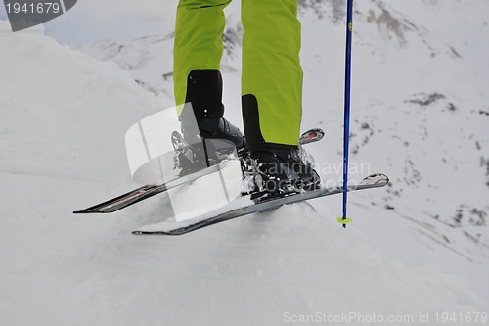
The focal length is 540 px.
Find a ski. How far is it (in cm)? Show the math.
Position in the image: (255, 209)
Edges: (134, 234), (388, 179)
Size in the image = √((388 − 134)² + (234 − 179)²) = 260 px
Real size ≈ 118.0 cm
Depth = focal length × real size / size in the image = 540 × 118.0 / 260 = 245.1 cm
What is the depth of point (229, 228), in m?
2.547
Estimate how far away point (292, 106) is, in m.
2.563
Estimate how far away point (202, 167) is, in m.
3.097
